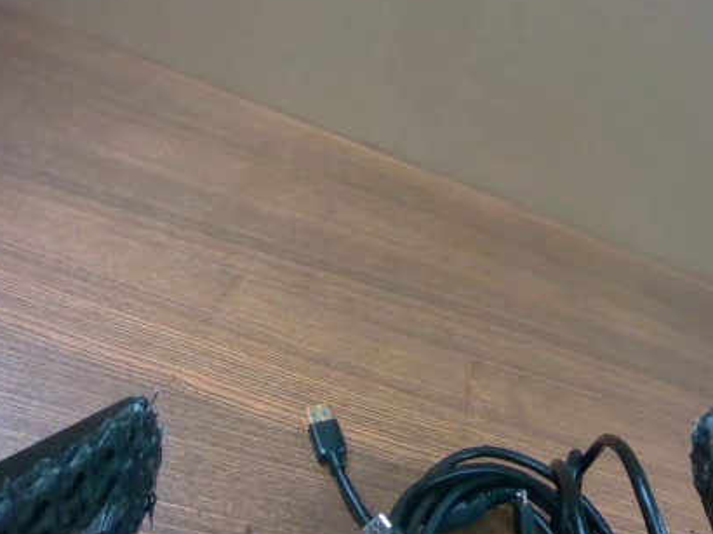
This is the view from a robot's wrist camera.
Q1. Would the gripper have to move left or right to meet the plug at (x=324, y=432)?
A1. left

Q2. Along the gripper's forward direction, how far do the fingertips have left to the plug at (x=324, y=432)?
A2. 13.9 cm

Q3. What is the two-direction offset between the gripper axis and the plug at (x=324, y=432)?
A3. left 5.5 cm; down 14.2 cm

